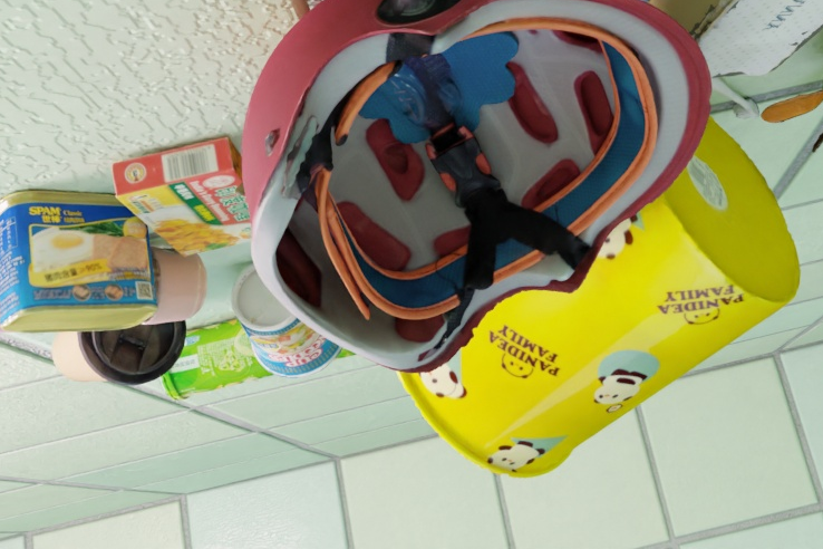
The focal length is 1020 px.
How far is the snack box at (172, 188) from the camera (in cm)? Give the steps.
Opposite edges: (115, 196), (241, 169)
Actual size parallel to the image plane ≈ 9.1 cm
Apparent size = √((241 − 115)² + (196 − 169)²) = 129 px
Depth = focal length × actual size / apparent size = 1020 × 9.1 / 129 = 72.0 cm
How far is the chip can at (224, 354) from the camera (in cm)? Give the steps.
Opposite edges: (162, 382), (257, 358)
Actual size parallel to the image plane ≈ 10.5 cm
Apparent size = √((257 − 162)² + (382 − 358)²) = 98 px
Depth = focal length × actual size / apparent size = 1020 × 10.5 / 98 = 109.3 cm
